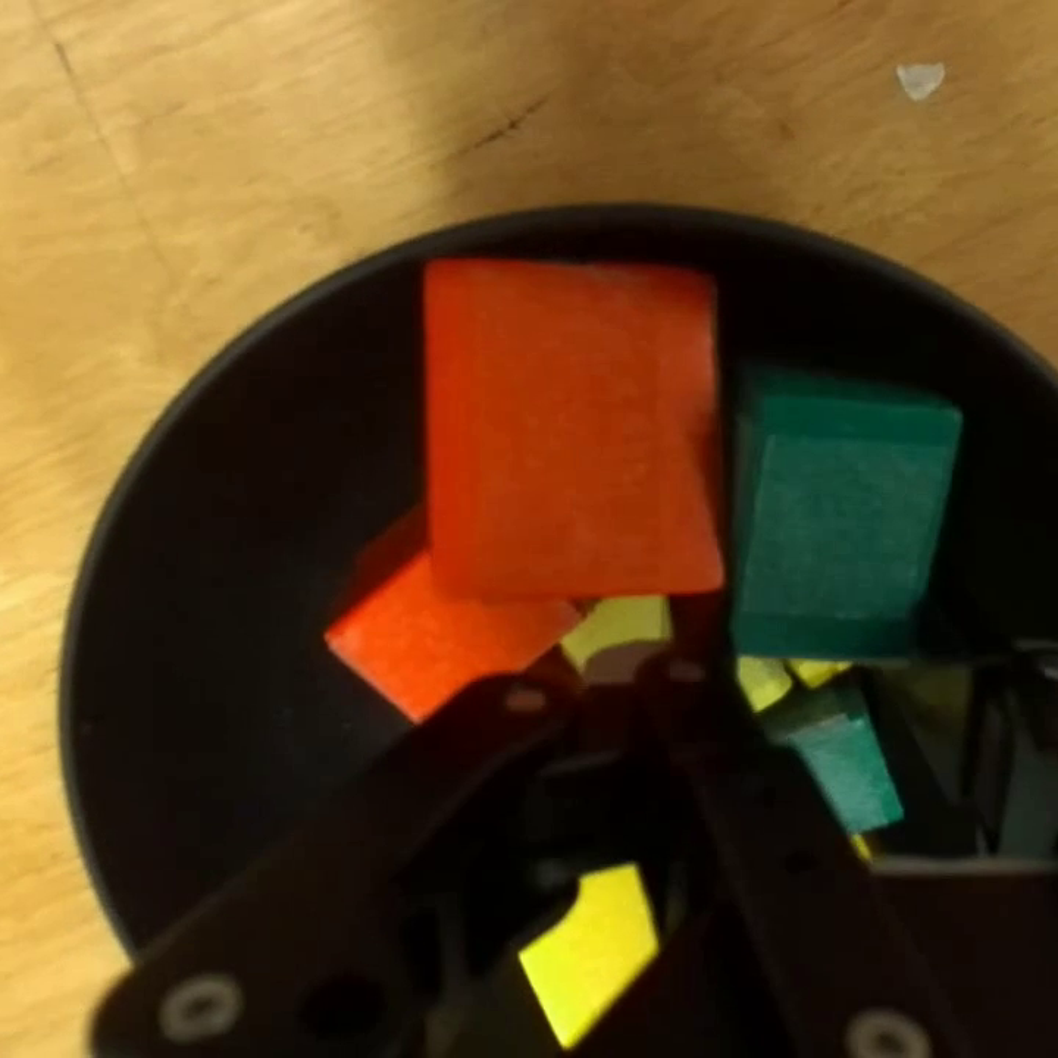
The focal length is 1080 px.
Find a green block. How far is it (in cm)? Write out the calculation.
Pixel: (844, 515)
Edges: (733, 510), (940, 526)
Apparent size = sqrt((940 - 733)^2 + (526 - 510)^2) = 208 px
Actual size ≈ 3.0 cm
Depth = focal length * actual size / apparent size = 1080 * 3.0 / 208 = 15.6 cm
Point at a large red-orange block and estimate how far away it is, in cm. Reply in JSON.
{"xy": [572, 426], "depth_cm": 15.3}
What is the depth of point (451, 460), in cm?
15.3
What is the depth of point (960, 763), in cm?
14.4
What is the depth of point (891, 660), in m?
0.161
